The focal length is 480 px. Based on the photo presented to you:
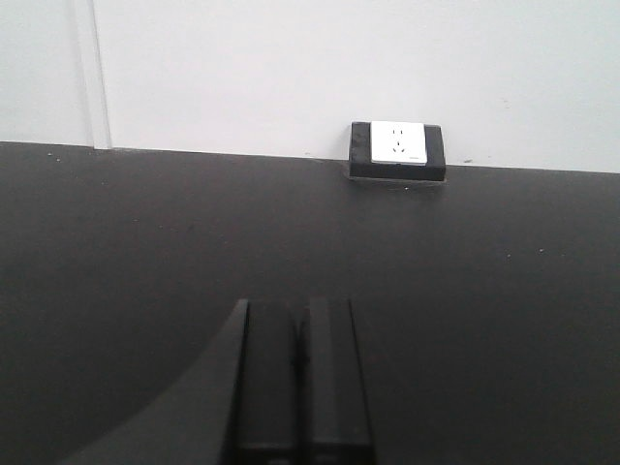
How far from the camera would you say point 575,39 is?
28.61 inches

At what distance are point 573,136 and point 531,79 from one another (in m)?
0.123

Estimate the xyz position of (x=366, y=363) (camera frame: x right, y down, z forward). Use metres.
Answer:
(0.014, 0.030, 0.095)

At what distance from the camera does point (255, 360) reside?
0.312 ft

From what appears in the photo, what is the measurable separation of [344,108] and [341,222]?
272 mm

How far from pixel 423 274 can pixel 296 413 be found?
428mm

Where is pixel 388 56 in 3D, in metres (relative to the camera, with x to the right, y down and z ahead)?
(0.145, -0.246, 0.757)

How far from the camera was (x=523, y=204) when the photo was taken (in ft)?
2.204

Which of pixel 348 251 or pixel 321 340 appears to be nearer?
pixel 321 340

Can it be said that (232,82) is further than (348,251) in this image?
Yes

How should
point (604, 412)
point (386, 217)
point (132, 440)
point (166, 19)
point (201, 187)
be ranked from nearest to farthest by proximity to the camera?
point (132, 440) < point (604, 412) < point (386, 217) < point (201, 187) < point (166, 19)

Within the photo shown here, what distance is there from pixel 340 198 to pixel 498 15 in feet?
1.205

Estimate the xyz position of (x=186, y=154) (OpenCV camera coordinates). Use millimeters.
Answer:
(-191, -101, 829)

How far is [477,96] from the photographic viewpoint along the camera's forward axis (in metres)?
0.774

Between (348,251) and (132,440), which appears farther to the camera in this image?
(348,251)

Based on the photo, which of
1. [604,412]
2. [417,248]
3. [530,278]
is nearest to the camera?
[604,412]

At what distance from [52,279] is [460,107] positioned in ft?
2.093

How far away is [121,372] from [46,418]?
5.4 cm

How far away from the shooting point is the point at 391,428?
0.077 m

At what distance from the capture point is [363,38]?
748 millimetres

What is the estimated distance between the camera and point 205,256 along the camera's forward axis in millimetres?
509

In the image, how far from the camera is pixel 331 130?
814 millimetres

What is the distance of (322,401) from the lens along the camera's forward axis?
0.083 meters
